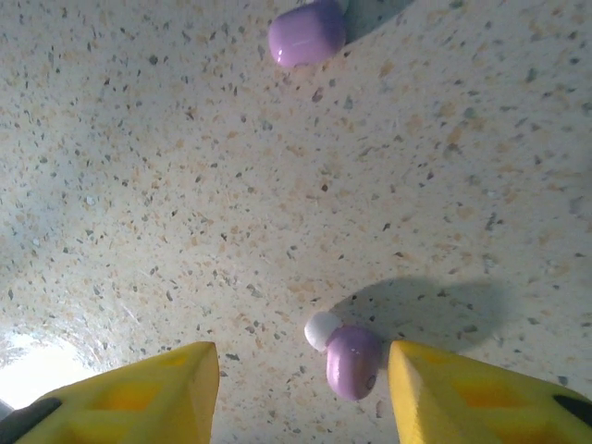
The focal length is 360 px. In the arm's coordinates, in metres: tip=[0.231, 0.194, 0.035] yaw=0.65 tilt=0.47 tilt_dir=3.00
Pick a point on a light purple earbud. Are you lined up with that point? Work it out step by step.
Light purple earbud: pixel (354, 349)
Spot straight below the gripper: (327, 325)
Gap right in the picture ≈ 0.010 m
Gap up in the picture ≈ -0.004 m
Picture right, in the arm's axes = (cos(yaw), sin(yaw)) = (cos(0.65), sin(0.65)) = (0.796, 0.605)
Picture up, in the arm's axes = (-sin(yaw), cos(yaw)) = (-0.605, 0.796)
Move = gap right * picture right + gap up * picture up = 0.010 * (0.796, 0.605) + (-0.004) * (-0.605, 0.796) = (0.010, 0.003) m
Target = tip + move = (0.231, 0.194) + (0.010, 0.003) = (0.241, 0.197) m
Distance to move = sqrt(0.010^2 + 0.003^2) = 0.010 m
Lined up (within 0.02 m)? 0.010 < 0.02, so yes
